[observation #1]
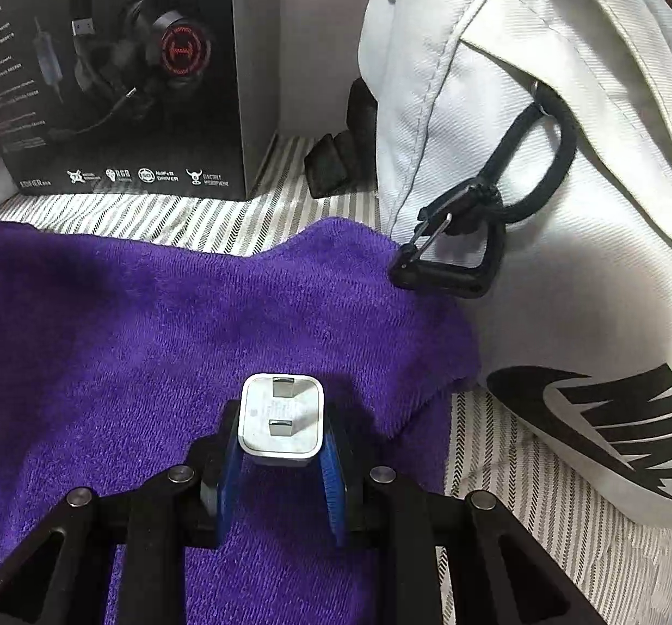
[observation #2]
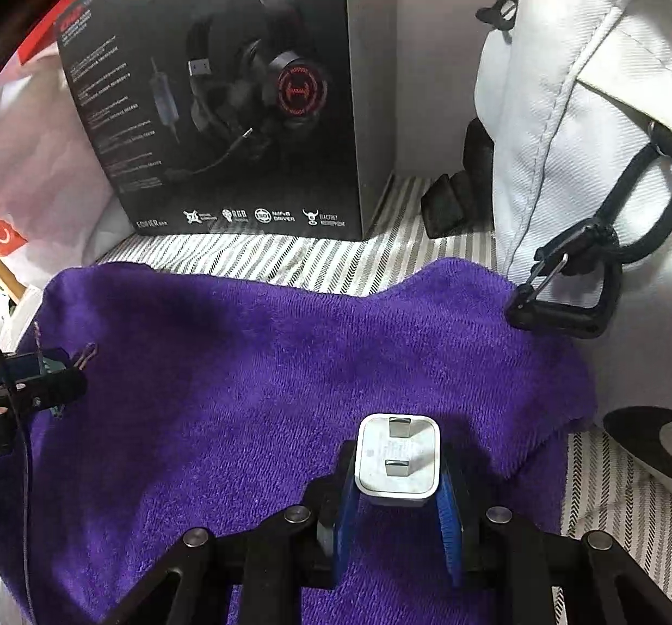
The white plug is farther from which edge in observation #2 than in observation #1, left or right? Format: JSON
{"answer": "left"}
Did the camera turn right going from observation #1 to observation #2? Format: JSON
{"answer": "no"}
